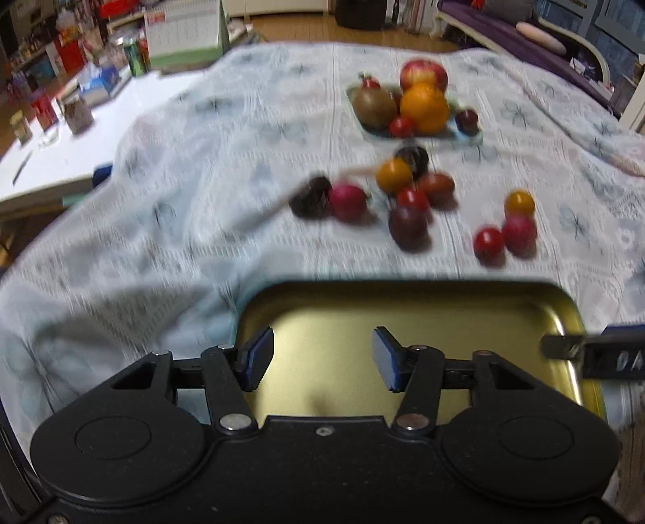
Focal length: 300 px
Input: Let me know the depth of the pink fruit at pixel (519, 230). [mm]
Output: 258mm.
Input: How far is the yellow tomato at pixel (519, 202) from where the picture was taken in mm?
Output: 276mm.
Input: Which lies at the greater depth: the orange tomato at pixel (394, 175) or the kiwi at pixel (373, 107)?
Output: The kiwi.
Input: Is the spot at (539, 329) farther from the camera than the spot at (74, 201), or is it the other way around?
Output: The spot at (74, 201).
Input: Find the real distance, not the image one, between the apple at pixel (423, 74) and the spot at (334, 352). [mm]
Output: 390mm.
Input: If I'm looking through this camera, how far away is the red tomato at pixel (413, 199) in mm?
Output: 285mm.
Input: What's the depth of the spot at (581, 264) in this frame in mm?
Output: 259mm.
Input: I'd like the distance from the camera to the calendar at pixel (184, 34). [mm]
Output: 616mm.
